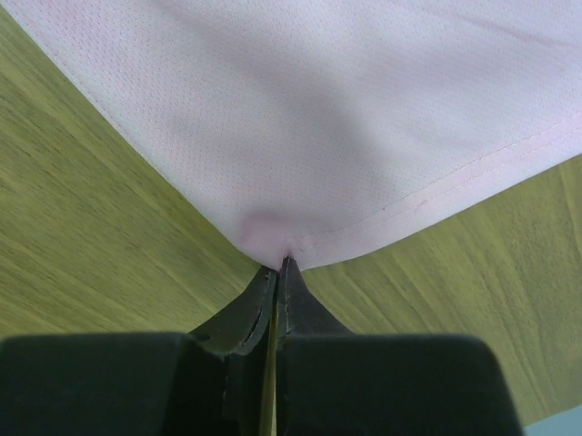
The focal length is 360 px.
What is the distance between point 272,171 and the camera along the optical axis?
12.3cm

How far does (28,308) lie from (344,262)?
5.05 inches

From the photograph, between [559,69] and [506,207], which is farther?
[506,207]

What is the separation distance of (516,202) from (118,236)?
156 mm

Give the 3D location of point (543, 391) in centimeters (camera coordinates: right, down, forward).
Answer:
(18.0, 12.3, 25.6)

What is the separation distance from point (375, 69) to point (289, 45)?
0.088 feet

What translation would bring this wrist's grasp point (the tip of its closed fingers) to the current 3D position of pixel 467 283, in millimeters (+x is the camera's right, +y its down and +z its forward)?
(89, 11, 22)

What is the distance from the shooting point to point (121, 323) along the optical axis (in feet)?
0.506

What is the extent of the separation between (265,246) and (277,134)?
46 mm

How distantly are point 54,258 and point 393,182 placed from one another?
127 millimetres

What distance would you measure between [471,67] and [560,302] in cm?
15.1

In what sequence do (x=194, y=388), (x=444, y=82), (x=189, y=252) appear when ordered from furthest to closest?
(x=189, y=252)
(x=444, y=82)
(x=194, y=388)

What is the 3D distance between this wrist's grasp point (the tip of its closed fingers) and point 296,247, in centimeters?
1.2

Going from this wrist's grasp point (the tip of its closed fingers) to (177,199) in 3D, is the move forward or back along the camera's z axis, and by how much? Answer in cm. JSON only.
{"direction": "back", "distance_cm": 2.6}

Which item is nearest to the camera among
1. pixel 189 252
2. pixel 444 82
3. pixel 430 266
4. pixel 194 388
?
pixel 194 388

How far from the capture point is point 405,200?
0.454ft

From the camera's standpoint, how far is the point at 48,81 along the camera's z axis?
0.097 m

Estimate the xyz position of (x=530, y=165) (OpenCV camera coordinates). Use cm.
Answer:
(9.1, -2.1, 13.6)

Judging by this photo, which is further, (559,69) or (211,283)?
(211,283)

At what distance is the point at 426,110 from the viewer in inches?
4.64

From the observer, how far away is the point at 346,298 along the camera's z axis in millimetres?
165

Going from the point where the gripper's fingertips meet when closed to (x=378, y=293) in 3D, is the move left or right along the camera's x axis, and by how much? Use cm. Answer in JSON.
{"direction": "right", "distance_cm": 4.5}

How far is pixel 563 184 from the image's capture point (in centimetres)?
14.5

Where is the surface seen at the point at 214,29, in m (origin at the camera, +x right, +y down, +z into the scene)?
(-0.021, -0.052, 0.096)

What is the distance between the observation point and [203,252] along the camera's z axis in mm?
138

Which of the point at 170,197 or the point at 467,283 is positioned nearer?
the point at 170,197

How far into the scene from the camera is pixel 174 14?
93mm
